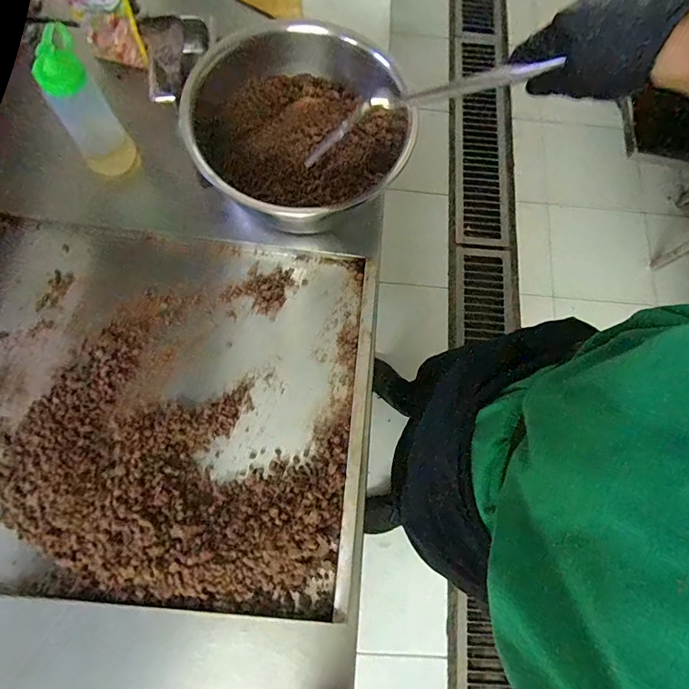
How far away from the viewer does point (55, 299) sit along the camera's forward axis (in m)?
0.68

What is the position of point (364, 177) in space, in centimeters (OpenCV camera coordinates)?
(3.2, -26.2, 68.5)

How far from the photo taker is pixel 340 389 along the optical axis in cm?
65.9

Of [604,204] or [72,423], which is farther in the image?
[604,204]

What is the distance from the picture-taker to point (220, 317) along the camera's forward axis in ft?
2.24

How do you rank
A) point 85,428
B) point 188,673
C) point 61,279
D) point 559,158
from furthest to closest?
1. point 559,158
2. point 61,279
3. point 85,428
4. point 188,673

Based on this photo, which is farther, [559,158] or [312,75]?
[559,158]

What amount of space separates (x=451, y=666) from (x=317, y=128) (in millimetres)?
1520

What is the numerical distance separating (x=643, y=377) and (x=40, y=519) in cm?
70.6

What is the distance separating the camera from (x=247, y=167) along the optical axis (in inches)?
26.42

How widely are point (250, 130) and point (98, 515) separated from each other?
60.0 cm

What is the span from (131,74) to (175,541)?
848 millimetres

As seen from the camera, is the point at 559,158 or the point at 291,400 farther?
the point at 559,158

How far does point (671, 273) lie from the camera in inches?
65.73

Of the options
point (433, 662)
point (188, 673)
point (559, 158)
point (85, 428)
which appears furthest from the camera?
point (559, 158)

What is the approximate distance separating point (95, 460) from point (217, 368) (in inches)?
7.99

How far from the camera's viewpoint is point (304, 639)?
545mm

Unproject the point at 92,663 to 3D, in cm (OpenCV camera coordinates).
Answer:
(-31.4, 39.7, 54.5)

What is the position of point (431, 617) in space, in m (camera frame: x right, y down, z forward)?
(0.272, 0.855, 1.371)

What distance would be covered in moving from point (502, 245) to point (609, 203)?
20.34 inches

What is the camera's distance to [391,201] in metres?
1.72

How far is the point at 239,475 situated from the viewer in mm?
617

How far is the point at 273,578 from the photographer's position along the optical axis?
22.42 inches
